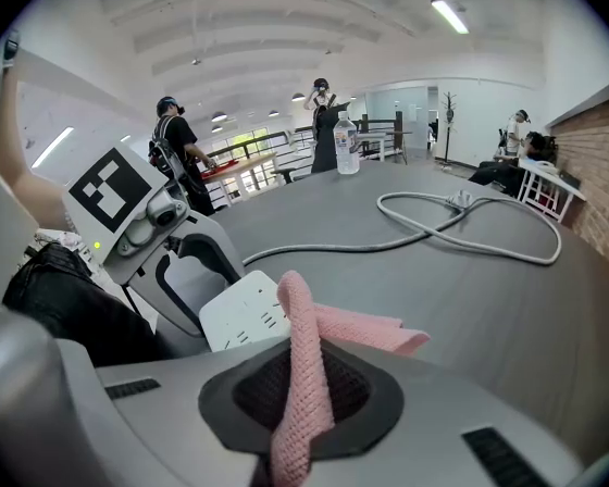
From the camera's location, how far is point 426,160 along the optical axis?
358.1 cm

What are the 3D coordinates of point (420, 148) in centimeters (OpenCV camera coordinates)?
(342.4, -289.0, 391.6)

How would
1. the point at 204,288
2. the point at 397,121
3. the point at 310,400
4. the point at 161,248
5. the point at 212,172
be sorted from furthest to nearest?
the point at 397,121 → the point at 212,172 → the point at 204,288 → the point at 161,248 → the point at 310,400

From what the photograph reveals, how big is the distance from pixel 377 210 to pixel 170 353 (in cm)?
39.6

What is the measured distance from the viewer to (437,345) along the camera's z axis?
0.338 feet

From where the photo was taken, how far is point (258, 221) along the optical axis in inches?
14.30

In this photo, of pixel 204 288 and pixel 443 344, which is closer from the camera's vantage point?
pixel 443 344

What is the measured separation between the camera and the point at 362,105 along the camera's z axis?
13.250ft

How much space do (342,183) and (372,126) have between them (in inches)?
188.80

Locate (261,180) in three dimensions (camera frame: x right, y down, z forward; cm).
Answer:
(-88.8, -130.1, 324.4)

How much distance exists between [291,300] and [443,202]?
375 millimetres

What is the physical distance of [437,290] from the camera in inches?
5.67

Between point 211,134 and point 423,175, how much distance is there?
5.973 m

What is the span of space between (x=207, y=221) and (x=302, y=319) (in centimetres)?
15.8

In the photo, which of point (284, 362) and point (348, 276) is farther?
point (348, 276)

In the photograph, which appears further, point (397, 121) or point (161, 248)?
point (397, 121)

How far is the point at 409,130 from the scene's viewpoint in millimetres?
3769

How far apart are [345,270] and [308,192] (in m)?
0.306

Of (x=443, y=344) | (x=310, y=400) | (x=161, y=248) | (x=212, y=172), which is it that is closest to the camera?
(x=310, y=400)

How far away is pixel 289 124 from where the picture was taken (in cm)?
433.0

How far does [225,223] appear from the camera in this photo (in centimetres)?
39.6

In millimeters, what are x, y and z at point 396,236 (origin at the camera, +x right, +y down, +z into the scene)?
(139, -12, 229)

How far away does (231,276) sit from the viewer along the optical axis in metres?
0.186
